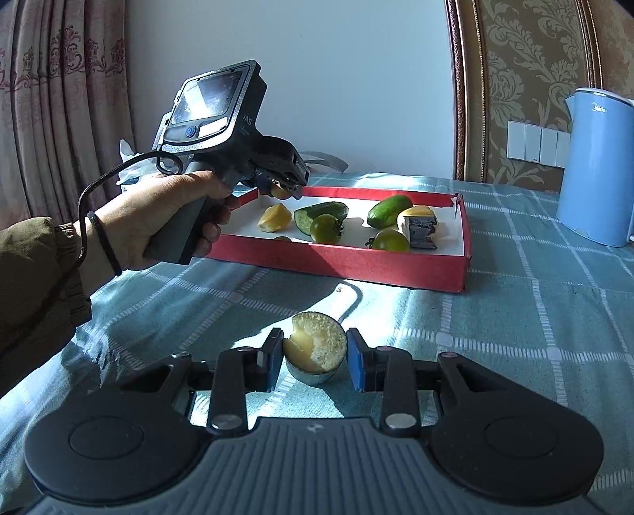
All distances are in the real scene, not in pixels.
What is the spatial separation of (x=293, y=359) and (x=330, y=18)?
0.86 m

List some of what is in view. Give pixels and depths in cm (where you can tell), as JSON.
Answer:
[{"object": "checked tablecloth", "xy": [515, 317], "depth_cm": 19.8}, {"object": "red-rimmed tray", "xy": [356, 263], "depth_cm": 25.1}, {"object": "blue kettle", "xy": [594, 166]}]

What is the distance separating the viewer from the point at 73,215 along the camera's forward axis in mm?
826

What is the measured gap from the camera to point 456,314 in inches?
8.34

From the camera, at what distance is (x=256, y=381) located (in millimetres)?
91

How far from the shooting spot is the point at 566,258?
261 mm

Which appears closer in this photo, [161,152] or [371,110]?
[161,152]

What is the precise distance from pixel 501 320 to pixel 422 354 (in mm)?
79

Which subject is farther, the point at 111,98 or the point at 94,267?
the point at 111,98

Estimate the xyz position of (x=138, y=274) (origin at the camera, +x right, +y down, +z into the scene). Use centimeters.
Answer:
(-21.0, 1.3, 31.0)

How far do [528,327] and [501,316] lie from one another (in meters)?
0.03

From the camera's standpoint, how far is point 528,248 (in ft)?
0.95

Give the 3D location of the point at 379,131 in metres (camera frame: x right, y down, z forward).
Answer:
(0.171, -0.349, 0.718)

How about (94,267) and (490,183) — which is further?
(490,183)

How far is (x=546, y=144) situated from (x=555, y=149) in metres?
0.03

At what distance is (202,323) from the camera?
0.23 metres

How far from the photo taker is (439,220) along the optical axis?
35.9 cm

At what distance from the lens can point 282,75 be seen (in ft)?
2.43
